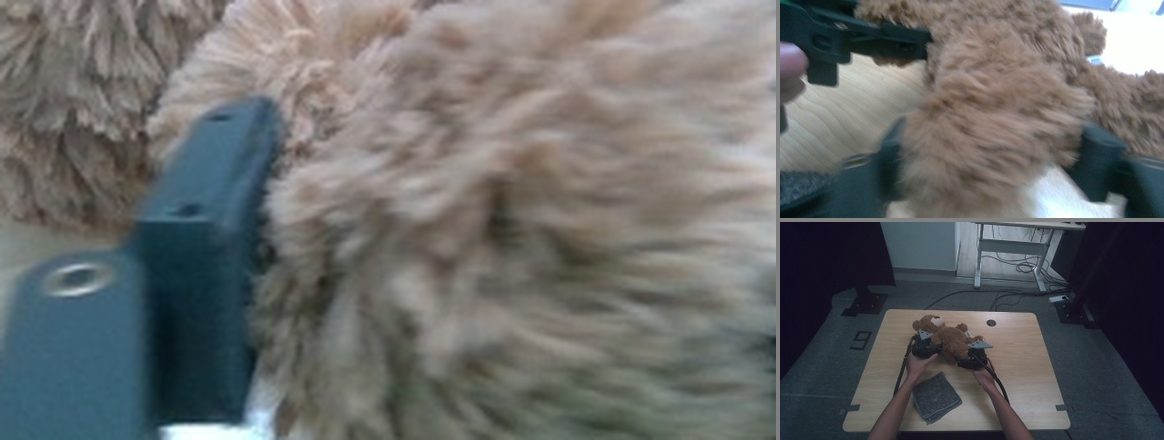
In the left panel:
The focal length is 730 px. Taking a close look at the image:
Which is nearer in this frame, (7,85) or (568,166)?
(568,166)

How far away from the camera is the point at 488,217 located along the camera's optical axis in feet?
0.253

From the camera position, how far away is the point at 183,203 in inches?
3.16

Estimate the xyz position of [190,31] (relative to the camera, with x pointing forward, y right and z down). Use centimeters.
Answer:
(12.3, -3.4, -3.2)

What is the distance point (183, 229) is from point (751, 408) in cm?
6.0

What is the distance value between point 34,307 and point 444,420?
0.140 ft

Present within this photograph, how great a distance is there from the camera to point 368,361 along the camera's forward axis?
0.081 m

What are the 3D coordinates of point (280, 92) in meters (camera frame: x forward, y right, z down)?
(0.100, -0.015, -0.018)

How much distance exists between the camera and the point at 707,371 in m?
0.072

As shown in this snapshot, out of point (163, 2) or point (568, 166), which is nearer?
point (568, 166)

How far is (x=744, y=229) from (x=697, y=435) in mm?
20

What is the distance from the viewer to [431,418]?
7.8cm

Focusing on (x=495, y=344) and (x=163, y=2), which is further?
(x=163, y=2)

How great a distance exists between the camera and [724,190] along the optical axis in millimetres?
73

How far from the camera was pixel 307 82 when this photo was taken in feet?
0.326

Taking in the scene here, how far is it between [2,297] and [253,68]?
12.1cm

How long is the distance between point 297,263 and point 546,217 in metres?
0.029

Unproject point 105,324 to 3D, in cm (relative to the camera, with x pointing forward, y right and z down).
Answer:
(6.9, -2.6, 1.0)

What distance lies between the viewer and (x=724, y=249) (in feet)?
0.233

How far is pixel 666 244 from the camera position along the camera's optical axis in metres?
0.072
